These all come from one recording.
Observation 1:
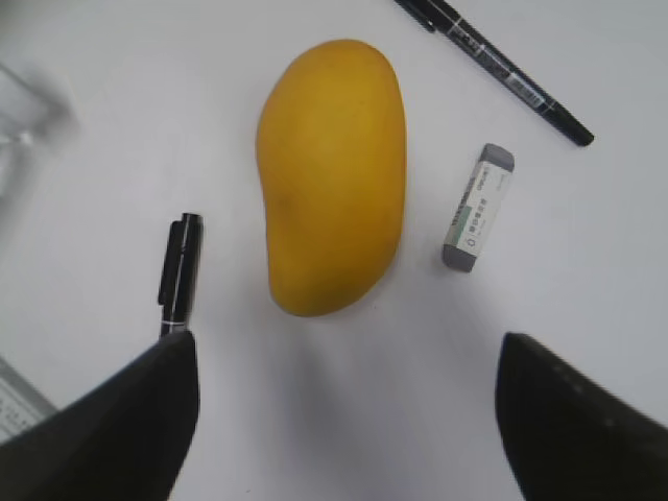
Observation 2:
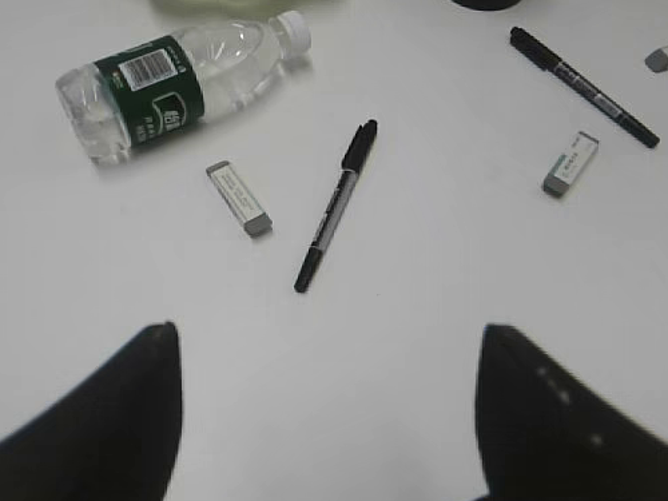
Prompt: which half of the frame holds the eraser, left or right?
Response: Left

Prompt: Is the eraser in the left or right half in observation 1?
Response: Right

